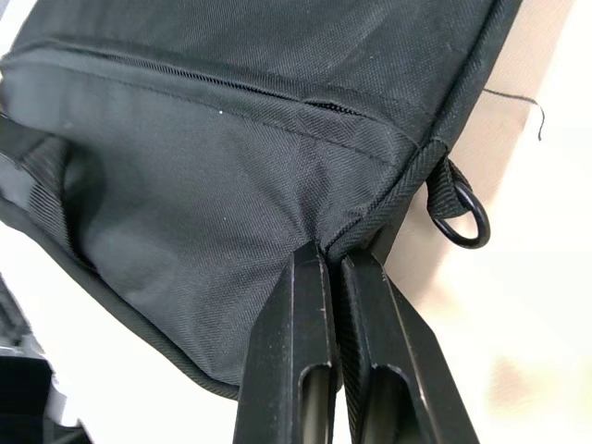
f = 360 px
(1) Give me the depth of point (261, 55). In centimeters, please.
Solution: It's roughly 11.7 centimeters from the lens.
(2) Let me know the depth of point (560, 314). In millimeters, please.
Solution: Approximately 100 millimeters.
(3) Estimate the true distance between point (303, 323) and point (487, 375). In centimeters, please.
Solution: Just about 7.2 centimeters.
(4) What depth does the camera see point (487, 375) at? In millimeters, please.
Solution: It's roughly 105 millimeters from the lens.
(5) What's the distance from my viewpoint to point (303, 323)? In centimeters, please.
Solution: I'd estimate 6.4 centimeters.
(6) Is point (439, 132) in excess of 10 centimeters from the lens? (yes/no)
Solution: no
